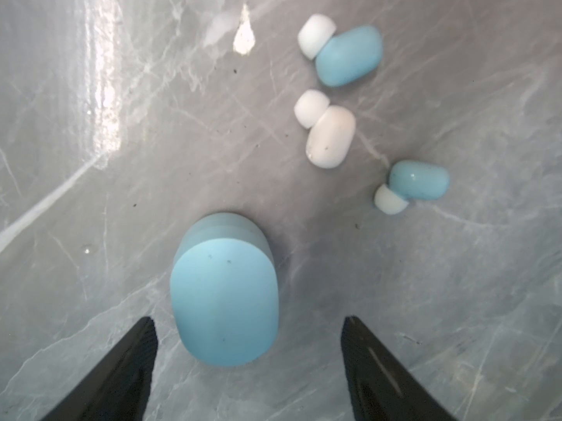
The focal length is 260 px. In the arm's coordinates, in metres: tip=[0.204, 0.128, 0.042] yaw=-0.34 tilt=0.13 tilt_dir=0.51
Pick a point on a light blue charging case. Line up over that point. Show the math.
Light blue charging case: at (224, 281)
Going straight down, the gripper lands at: (244, 313)
Offset right in the image: about -0.007 m
Offset up in the image: about 0.014 m
Image right, in the arm's axes = (cos(yaw), sin(yaw)) = (cos(-0.34), sin(-0.34)) = (0.943, -0.333)
Image up, in the arm's axes = (-sin(yaw), cos(yaw)) = (0.333, 0.943)
Move = offset right * image right + offset up * image up = -0.007 * (0.943, -0.333) + 0.014 * (0.333, 0.943) = (-0.002, 0.016) m
Goal = tip + move = (0.204, 0.128) + (-0.002, 0.016) = (0.202, 0.144) m
Length of the move = sqrt((-0.002)^2 + 0.016^2) = 0.016 m
Lined up already (within 0.02 m)? 0.016 < 0.02, so yes
